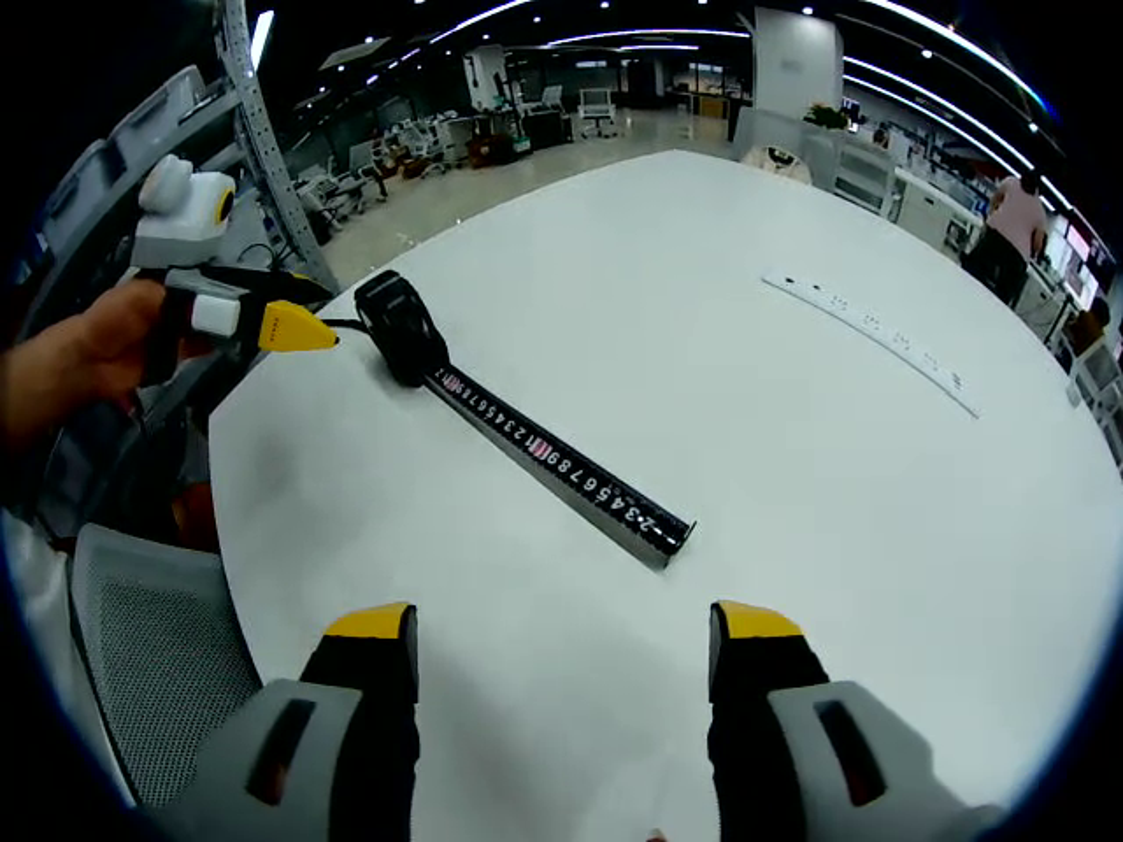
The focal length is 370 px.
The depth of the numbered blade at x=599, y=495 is 20 cm.
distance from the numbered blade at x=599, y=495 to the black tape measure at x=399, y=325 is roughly 19 cm
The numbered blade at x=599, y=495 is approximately 3 cm in width.
